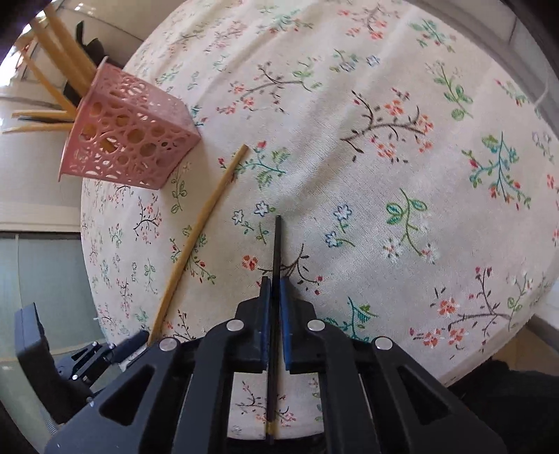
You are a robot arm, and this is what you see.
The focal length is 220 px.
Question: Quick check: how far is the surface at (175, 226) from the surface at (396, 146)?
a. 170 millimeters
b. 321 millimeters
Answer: a

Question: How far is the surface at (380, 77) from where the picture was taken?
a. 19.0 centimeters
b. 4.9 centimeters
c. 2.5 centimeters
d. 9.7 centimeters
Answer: d

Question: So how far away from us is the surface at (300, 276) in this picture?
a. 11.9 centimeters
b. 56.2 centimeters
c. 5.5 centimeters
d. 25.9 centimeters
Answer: a

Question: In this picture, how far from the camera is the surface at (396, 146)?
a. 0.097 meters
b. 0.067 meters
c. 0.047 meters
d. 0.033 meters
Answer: a

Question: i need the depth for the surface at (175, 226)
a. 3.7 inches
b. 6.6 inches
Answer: b

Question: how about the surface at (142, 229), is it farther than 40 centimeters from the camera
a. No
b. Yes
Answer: a

